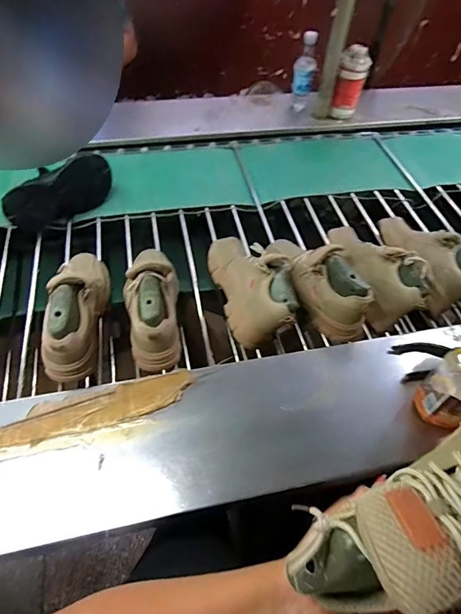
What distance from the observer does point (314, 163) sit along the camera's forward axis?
4.260ft

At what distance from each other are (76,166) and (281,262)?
610mm

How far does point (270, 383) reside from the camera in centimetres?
70.6

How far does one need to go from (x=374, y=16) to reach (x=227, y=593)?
213.1 cm

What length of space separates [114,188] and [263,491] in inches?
36.37

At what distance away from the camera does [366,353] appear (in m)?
0.757

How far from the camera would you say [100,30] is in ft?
5.168

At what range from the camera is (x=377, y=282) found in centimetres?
84.8

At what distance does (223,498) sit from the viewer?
1.898 ft

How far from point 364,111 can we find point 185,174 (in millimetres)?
992

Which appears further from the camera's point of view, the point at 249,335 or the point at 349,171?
the point at 349,171

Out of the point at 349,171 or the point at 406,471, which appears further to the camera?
the point at 349,171

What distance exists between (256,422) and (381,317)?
1.207 feet

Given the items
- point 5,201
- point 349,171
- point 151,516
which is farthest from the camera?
point 349,171

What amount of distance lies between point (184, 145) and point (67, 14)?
706 millimetres

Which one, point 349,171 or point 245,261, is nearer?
point 245,261

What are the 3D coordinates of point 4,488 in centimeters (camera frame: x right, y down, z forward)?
(-34.5, 27.8, 58.2)

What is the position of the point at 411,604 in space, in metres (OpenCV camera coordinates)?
(0.096, 0.158, 0.195)

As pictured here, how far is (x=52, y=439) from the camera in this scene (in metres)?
0.629

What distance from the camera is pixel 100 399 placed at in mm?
673

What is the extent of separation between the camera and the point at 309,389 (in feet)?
2.293

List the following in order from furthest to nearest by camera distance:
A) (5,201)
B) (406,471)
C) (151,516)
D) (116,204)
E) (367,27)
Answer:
(367,27), (116,204), (5,201), (151,516), (406,471)

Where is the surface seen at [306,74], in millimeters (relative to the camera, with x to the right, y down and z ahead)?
(262, -788, 1393)
